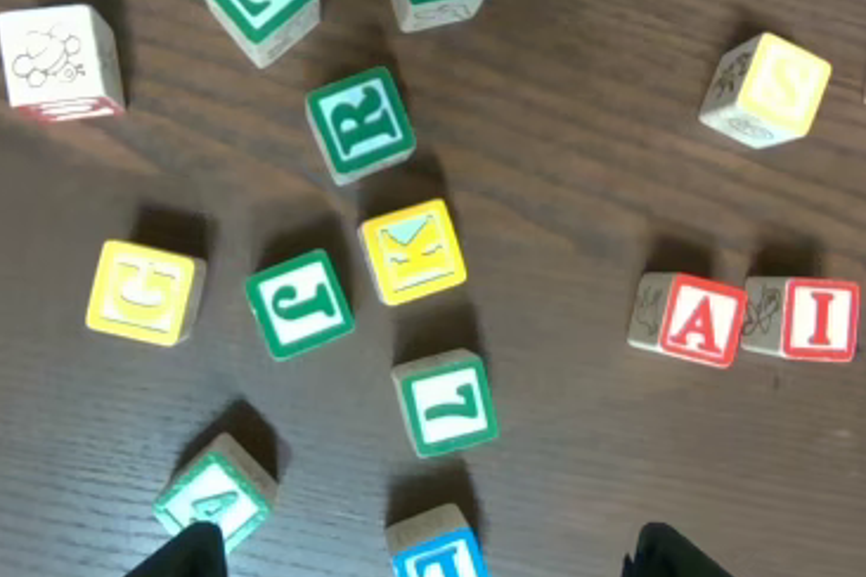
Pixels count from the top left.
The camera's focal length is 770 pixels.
Would the robot find the yellow block at (408, 237) too wide for its fingers, which open to 1.4 centimetres?
1: No
2: Yes
2: Yes

Is the width of the green block at (299, 303) shorter than 4.1 centimetres?
1: No
2: Yes
2: Yes

right or left: to end up in the horizontal centre of the frame, which way does the green block at (299, 303) move?
1: right
2: left
1: right

Relative to the green block at (299, 303), how far left/right, up/down and forward/back is the yellow block at (408, 237), using the camera's directions?
1: right 3.6 centimetres, up 2.2 centimetres and forward 0.4 centimetres
2: right 3.6 centimetres, down 2.2 centimetres and forward 0.4 centimetres
3: left 3.6 centimetres, down 2.2 centimetres and forward 0.4 centimetres
4: left 3.6 centimetres, up 2.2 centimetres and forward 0.4 centimetres
1: right 3.6 centimetres, up 2.2 centimetres and forward 0.4 centimetres

